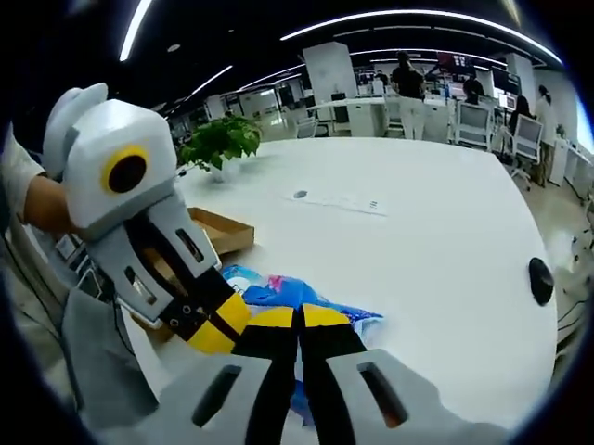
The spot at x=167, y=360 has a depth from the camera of 21.9 cm.
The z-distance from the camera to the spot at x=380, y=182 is 51.0 cm.
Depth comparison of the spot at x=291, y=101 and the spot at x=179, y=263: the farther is the spot at x=291, y=101.
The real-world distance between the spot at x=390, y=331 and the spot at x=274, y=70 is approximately 668.7 cm.
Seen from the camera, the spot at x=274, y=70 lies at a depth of 480.1 cm.
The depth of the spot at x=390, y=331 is 21.0 cm.
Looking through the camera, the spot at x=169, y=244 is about 10.3 cm away.
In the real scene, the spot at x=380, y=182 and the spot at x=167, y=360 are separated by 65.5 cm, point to point.
